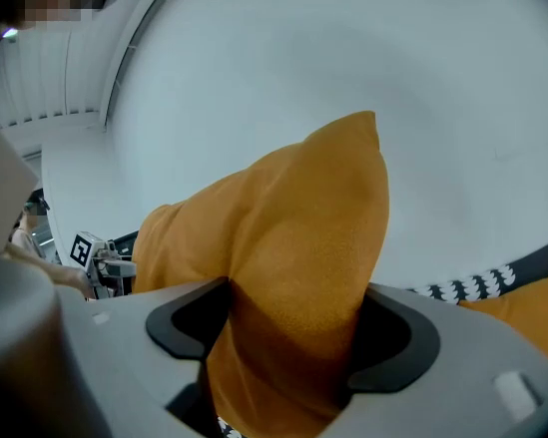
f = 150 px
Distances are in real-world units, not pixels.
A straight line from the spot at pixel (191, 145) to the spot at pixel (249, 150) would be 34.9 centimeters long.
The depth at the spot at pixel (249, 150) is 53.5 centimeters.
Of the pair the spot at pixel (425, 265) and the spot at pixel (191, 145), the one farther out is the spot at pixel (191, 145).
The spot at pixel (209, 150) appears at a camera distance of 61.4 centimeters.
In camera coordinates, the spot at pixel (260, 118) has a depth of 48.3 centimeters.
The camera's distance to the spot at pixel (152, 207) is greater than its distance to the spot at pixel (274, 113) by 53.2 centimeters.
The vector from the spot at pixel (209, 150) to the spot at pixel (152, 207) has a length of 76.6 centimeters.
